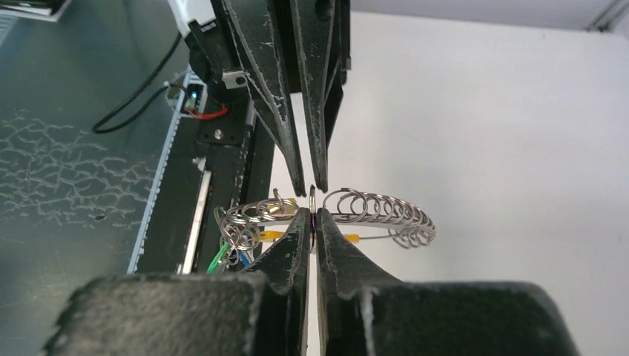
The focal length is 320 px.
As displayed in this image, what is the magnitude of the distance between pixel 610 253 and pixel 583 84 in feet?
1.077

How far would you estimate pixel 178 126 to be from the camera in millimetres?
505

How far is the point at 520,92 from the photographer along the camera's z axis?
58.1 centimetres

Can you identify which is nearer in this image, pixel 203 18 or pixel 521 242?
pixel 203 18

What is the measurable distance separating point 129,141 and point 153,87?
109 millimetres

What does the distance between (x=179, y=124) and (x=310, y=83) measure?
425 mm

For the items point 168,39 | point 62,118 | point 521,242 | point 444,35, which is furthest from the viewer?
point 444,35

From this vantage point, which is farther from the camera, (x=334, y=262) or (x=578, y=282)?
(x=578, y=282)

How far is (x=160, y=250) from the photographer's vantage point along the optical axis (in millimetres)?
422

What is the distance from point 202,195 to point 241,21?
1.176 ft

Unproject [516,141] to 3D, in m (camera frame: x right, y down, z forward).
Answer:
(0.336, -0.062, 0.534)

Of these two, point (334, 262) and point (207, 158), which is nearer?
point (334, 262)

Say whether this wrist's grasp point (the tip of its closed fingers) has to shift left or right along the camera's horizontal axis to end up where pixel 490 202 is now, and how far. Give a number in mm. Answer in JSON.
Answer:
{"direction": "right", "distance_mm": 265}

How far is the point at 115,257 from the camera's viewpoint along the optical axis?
0.415 meters

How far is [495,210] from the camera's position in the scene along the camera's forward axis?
47.7 centimetres

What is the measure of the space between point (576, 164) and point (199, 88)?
642 millimetres

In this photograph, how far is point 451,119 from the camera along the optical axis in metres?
0.546

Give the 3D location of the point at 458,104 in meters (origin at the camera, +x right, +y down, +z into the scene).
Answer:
(0.249, -0.129, 0.561)

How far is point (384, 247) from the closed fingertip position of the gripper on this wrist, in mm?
320

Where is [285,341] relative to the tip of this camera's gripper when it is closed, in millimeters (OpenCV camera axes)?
(-3, 10, -98)

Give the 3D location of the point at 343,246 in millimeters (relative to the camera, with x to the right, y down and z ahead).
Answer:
(8, 21, 97)

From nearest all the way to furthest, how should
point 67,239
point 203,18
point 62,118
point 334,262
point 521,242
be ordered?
point 334,262, point 203,18, point 67,239, point 521,242, point 62,118

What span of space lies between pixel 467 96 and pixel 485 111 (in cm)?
4.1

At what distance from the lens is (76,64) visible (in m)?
0.552

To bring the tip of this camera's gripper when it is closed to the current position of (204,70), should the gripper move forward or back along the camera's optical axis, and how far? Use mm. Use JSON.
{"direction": "forward", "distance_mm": 273}

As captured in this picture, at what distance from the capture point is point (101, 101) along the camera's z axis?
0.520 metres

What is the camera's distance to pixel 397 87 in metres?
0.571
